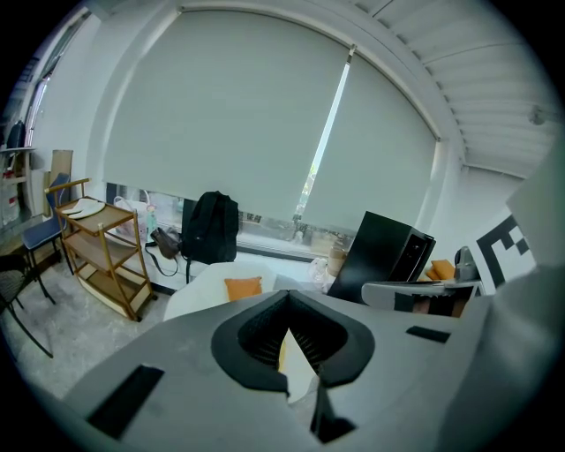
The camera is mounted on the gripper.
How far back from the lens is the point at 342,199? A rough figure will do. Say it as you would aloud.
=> one hundred five centimetres
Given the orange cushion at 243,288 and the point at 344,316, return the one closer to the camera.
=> the point at 344,316
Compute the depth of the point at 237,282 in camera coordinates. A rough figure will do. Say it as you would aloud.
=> sixty-three centimetres
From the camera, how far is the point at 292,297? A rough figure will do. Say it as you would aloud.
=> ten centimetres
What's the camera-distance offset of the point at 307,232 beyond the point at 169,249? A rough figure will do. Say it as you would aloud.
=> eighty-one centimetres
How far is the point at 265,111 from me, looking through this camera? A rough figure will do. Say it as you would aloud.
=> seventy-four centimetres
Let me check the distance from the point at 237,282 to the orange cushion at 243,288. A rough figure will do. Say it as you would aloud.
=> four centimetres
